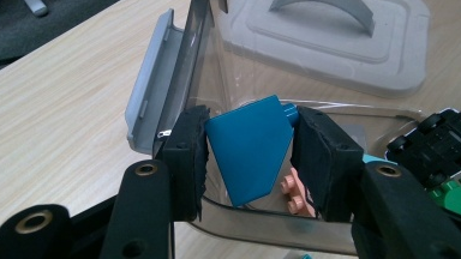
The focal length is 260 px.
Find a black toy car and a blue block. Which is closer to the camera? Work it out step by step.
Black toy car: at (438, 145), depth ≈ 19.7 cm
Blue block: at (247, 148), depth ≈ 9.6 cm
Comparison: 9.6 < 19.7
Closer to the camera: blue block
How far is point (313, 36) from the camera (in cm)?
30.3
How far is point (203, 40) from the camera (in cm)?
15.2
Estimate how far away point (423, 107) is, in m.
0.260
